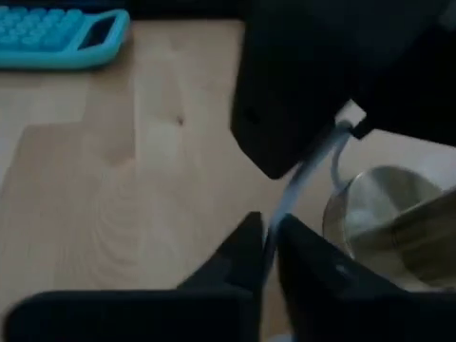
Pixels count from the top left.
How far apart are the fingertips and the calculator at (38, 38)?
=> 31.8 centimeters
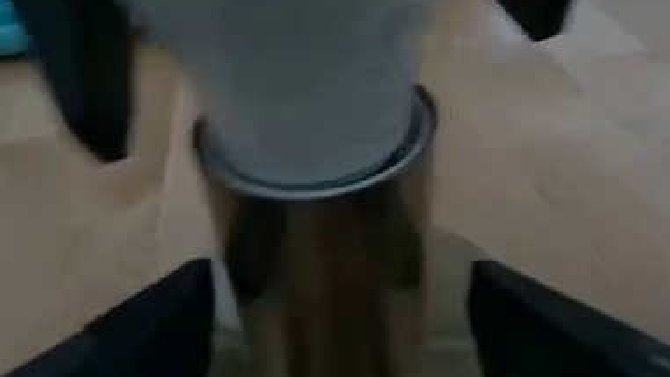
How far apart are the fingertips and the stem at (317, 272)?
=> 0.7 centimeters
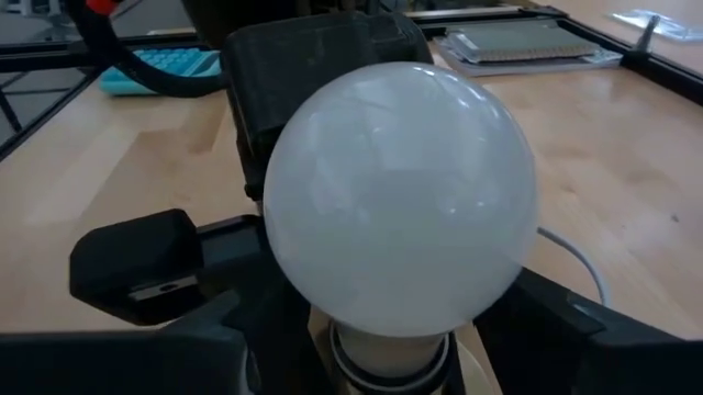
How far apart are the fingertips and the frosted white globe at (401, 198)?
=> 5.1 centimeters
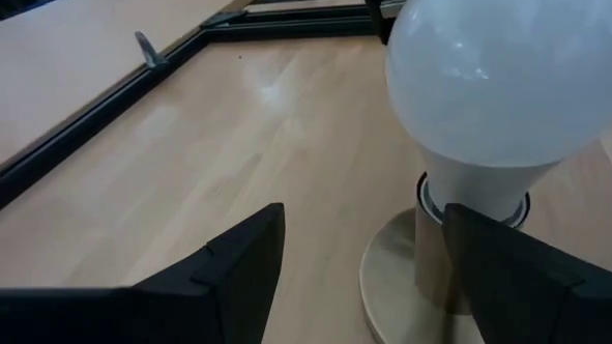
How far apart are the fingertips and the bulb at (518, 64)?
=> 6.2 centimeters
